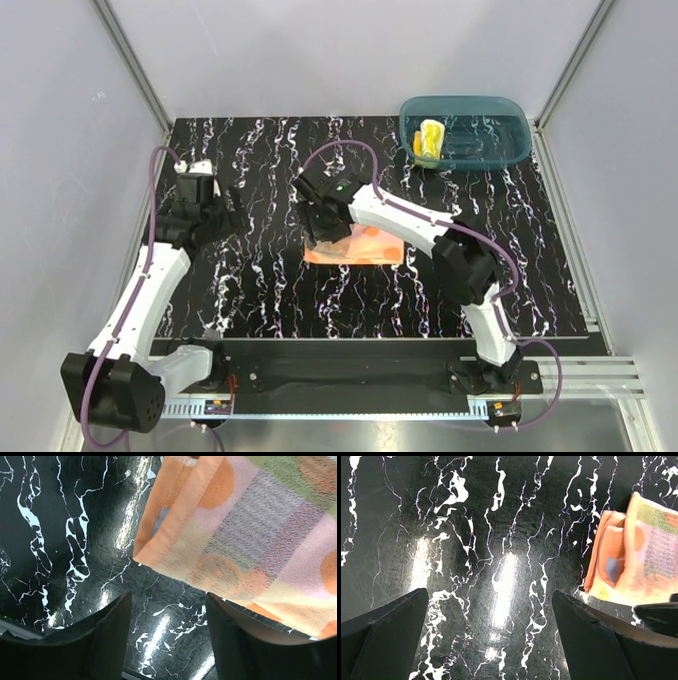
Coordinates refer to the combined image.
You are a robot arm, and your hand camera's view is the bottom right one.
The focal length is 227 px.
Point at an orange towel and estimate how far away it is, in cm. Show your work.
Location: (637, 558)
Endpoints: (627, 604), (651, 501)
Size in the image = sqrt((651 - 627)^2 + (604 - 501)^2) = 106 px
True size: about 15.1 cm
Distance = focal length * true size / size in the image = 227 * 15.1 / 106 = 32.3 cm
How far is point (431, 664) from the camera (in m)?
0.314
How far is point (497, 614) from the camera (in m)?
0.315
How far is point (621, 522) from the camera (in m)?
0.305
